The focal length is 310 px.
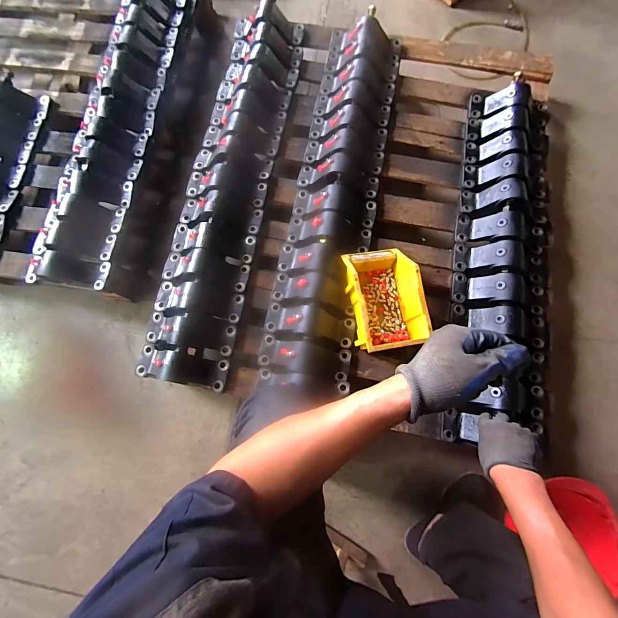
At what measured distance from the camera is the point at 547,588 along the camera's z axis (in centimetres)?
39.7

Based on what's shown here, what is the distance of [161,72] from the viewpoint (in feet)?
3.261

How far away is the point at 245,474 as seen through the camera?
327 mm

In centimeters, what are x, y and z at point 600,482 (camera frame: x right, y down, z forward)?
(77.9, 46.4, 82.5)

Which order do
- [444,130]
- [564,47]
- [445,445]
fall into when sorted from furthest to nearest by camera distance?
[564,47]
[444,130]
[445,445]

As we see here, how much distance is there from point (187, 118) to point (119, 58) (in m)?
0.233

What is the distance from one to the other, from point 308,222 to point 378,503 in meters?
0.764

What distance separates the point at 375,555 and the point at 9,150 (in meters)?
1.610

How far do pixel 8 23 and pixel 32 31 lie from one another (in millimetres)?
72

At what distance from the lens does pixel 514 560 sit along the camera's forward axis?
1.811ft

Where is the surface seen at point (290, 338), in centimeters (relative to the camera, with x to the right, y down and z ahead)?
(-4.5, 7.4, 76.5)

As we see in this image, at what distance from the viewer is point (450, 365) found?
316 millimetres

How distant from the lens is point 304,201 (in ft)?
2.816

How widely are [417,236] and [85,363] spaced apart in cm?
107.7

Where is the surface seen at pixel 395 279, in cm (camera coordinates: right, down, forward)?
(22.3, -7.5, 79.5)

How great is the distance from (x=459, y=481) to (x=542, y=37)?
153.9 cm

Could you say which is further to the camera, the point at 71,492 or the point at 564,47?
the point at 564,47

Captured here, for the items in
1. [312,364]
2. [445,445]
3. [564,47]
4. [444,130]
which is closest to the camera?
[312,364]

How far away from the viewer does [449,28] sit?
1148 mm

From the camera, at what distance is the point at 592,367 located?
85.5cm

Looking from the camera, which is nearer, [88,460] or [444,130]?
[88,460]

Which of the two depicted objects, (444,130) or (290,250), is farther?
(444,130)

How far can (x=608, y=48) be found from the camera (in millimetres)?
1091
